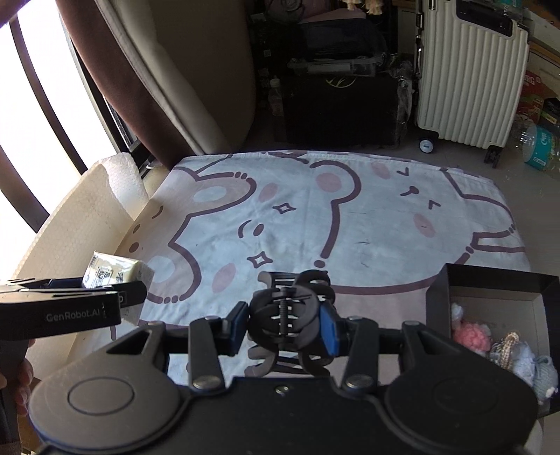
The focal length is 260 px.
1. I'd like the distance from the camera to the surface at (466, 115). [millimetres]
597 millimetres.
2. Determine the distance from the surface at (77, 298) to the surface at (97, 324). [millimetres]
19 millimetres.
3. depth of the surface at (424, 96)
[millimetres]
612 millimetres.
